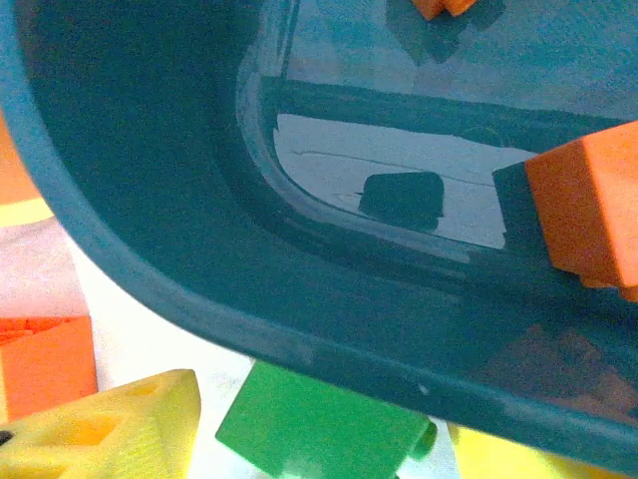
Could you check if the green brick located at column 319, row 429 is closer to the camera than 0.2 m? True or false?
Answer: true
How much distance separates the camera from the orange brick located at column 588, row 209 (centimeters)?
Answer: 7.7 cm
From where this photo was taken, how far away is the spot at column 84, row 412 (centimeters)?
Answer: 7.1 cm
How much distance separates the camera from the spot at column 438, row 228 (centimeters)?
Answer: 10.6 cm
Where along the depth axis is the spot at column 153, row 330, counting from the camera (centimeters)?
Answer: 12.7 cm
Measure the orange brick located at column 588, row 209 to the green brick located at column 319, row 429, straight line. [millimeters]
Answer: 73 mm
